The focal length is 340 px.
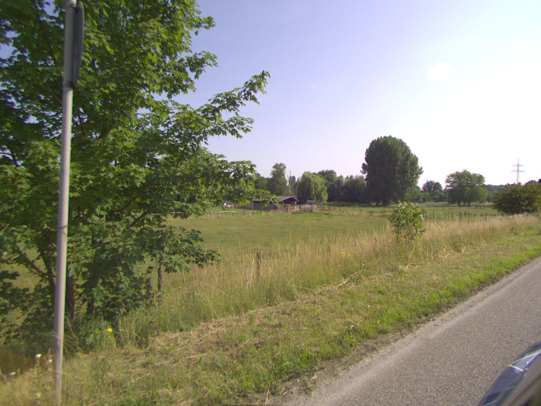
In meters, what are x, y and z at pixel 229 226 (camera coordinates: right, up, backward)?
(-4.94, -2.71, -39.36)

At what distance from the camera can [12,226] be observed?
3.44m

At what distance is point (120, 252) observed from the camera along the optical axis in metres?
20.3

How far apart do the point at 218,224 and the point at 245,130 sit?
37.1 meters

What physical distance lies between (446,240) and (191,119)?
31.8 feet

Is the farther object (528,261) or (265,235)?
(265,235)

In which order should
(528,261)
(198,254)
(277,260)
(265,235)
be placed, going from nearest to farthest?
(528,261) < (277,260) < (198,254) < (265,235)

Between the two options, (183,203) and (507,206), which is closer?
(183,203)

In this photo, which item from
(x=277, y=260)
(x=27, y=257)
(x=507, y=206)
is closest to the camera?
(x=27, y=257)

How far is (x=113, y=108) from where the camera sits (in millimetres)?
4411

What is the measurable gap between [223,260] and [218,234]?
14606 mm

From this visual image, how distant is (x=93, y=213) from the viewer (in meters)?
4.12

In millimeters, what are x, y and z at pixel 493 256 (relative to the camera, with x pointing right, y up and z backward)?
(5729, -1334, -9053)

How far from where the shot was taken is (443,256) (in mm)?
10055

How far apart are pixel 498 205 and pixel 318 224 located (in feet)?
62.1

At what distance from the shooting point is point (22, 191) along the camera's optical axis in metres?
3.34

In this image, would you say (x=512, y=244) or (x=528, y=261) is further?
(x=512, y=244)

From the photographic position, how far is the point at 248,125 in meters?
5.89

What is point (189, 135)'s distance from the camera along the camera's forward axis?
5.35m

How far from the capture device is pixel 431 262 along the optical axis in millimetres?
9319

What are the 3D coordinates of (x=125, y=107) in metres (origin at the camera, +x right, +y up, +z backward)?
(-1.97, 1.25, -4.44)

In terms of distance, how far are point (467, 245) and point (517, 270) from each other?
427 centimetres

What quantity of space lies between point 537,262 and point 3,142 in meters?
11.5
